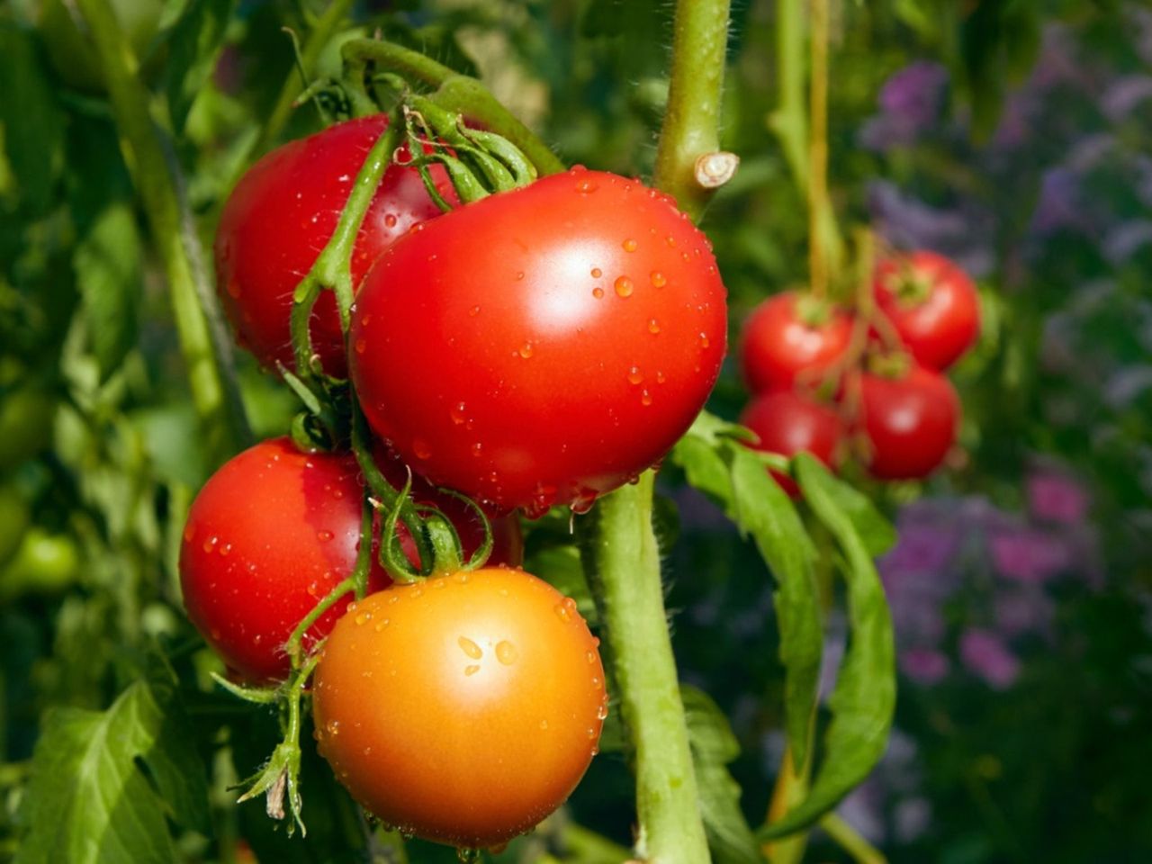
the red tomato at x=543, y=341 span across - 0.075 m
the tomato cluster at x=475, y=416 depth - 0.428 m
